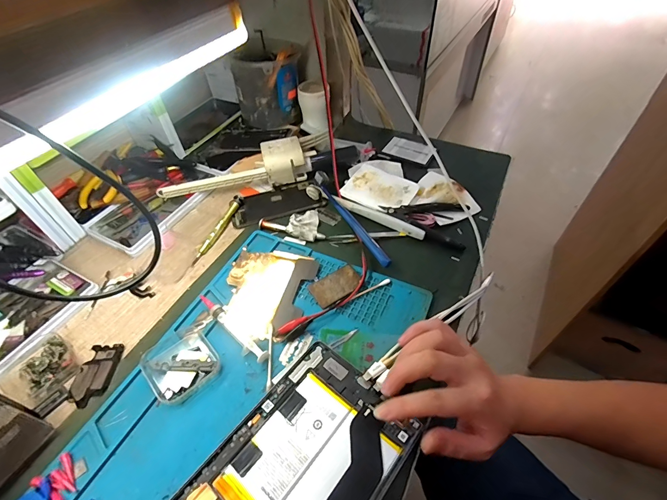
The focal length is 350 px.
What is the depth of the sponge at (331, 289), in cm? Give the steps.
Opposite edges: (314, 299), (359, 274)
Physical size parallel to the image plane ≈ 6.1 cm
Apparent size = sqrt((359 - 314)^2 + (299 - 274)^2) = 51 px
Depth = focal length * physical size / apparent size = 350 * 6.1 / 51 = 41.9 cm
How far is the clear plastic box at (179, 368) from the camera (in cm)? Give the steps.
Opposite edges: (150, 387), (209, 343)
Physical size parallel to the image plane ≈ 7.5 cm
Apparent size = sqrt((209 - 150)^2 + (387 - 343)^2) = 74 px
Depth = focal length * physical size / apparent size = 350 * 7.5 / 74 = 35.5 cm
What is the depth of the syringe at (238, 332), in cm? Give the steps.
Opposite edges: (200, 295), (266, 360)
Physical size parallel to the image plane ≈ 10.0 cm
Apparent size = sqrt((266 - 200)^2 + (360 - 295)^2) = 93 px
Depth = focal length * physical size / apparent size = 350 * 10.0 / 93 = 37.6 cm
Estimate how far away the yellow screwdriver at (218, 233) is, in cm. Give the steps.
Opposite edges: (240, 196), (193, 265)
Physical size parallel to the image plane ≈ 11.5 cm
Apparent size = sqrt((240 - 193)^2 + (265 - 196)^2) = 83 px
Depth = focal length * physical size / apparent size = 350 * 11.5 / 83 = 48.5 cm
